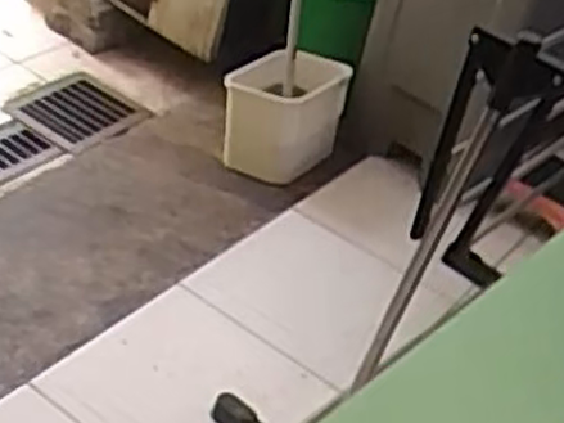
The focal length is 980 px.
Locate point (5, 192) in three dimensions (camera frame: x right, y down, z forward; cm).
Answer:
(-58.6, -4.4, 202.9)

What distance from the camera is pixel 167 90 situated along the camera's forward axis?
2.353m

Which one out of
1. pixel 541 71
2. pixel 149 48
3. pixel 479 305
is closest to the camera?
pixel 479 305

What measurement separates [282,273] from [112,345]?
411mm

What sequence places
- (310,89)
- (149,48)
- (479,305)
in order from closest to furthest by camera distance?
(479,305), (310,89), (149,48)

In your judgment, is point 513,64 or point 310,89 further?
point 310,89

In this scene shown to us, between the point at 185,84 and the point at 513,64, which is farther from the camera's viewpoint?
the point at 185,84

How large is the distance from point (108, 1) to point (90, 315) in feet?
3.283

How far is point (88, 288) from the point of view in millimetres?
1759

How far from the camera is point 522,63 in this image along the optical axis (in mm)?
1085

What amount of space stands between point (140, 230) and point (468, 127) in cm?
93.0

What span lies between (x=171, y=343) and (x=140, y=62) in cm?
97.5

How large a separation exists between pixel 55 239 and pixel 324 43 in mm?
788

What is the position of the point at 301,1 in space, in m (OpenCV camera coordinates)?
(0.034, -0.465, 2.275)

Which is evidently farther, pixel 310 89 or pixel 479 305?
pixel 310 89

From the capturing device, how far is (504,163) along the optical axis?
119.9cm

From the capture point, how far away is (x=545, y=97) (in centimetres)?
111.2

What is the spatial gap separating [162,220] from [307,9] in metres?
0.596

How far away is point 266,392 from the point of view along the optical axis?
159.1 cm

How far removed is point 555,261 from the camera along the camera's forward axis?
0.921m

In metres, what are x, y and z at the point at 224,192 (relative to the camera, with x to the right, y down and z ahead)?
(-0.125, -0.041, 2.089)

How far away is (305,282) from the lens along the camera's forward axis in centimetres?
186.4

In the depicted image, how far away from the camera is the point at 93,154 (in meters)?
2.180
